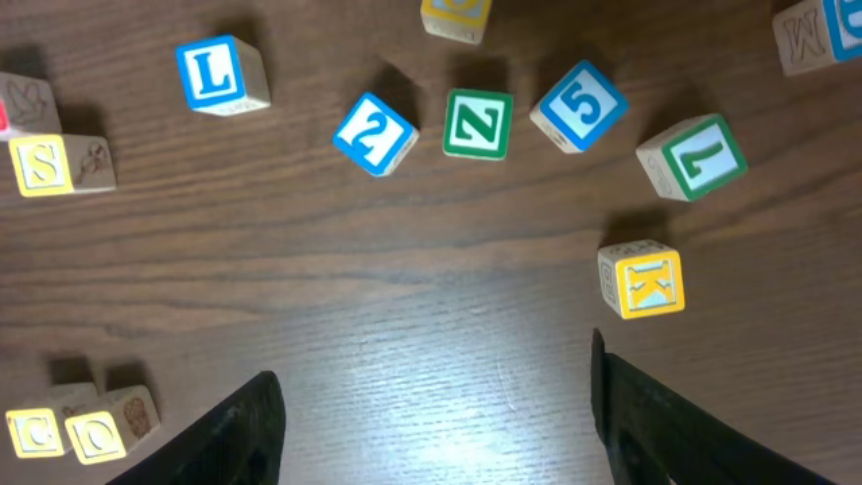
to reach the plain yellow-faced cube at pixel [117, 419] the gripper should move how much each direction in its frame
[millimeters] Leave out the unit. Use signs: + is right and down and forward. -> [-178, +126, +110]
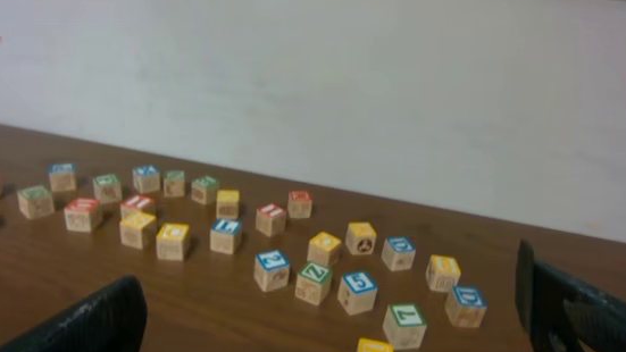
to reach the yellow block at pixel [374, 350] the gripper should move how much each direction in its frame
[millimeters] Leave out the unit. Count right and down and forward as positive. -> [+45, +206, +152]
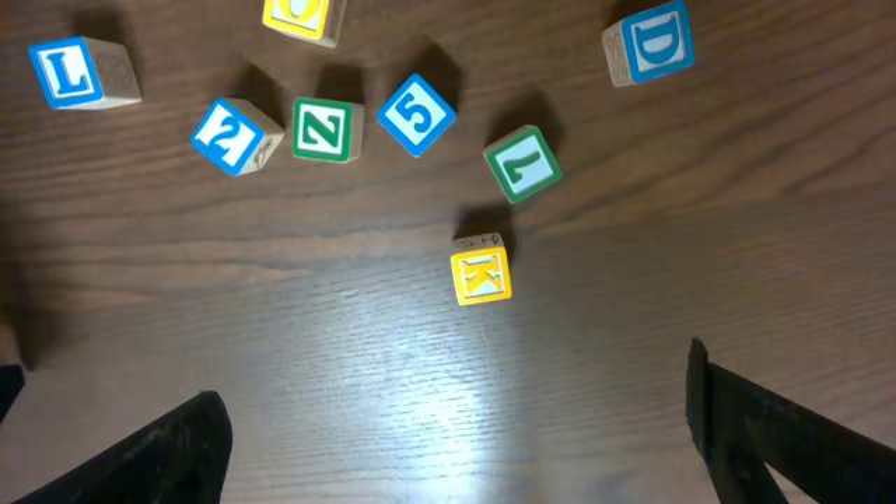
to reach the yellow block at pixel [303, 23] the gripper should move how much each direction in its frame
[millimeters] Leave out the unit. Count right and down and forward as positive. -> [-68, -80, +169]
